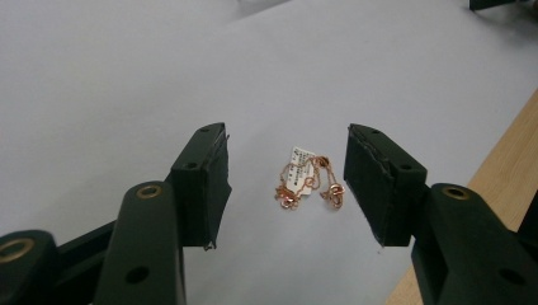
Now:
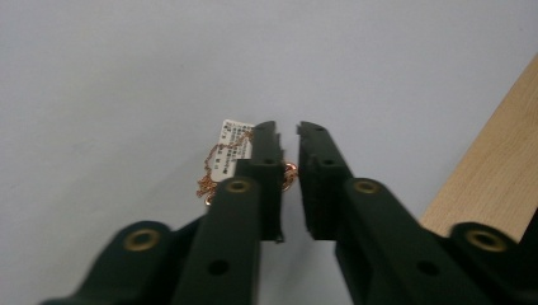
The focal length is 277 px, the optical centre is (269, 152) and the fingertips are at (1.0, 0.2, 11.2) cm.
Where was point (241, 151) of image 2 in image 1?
[306, 170]
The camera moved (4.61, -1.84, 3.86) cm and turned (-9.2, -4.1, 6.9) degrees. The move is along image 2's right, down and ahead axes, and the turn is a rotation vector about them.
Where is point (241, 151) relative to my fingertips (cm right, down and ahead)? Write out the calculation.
Match in image 1: (306, 170)
Lens distortion: small
With the camera's turn undone = (306, 170) rotated by (9.2, 4.1, -6.9) degrees = (326, 120)
Disparity in x = 326 - 241 = 85 px
Pixels from centre = 326 - 269 = 57 px
Depth = (focal length × move right - pixels from centre × move ahead) / disparity = (277 × 4.61 - 57 × 3.86) / 85 = (1276.97 - 220.02) / 85 = 1056.95 / 85 = 12.4 cm
Right of the camera = (x - centre x) × depth / focal length = (241 - 269) × 12.4 / 277 = -1.3 cm
Down from the camera = (y - centre y) × depth / focal length = (151 - 152) × 12.4 / 277 = 0.0 cm
Offset = (right, down, depth) - fingertips = (-1.3, 0.0, 12.4) - (1.0, 0.2, 11.2) = (-2.3, -0.2, 1.2) cm
Between the fingers? maybe
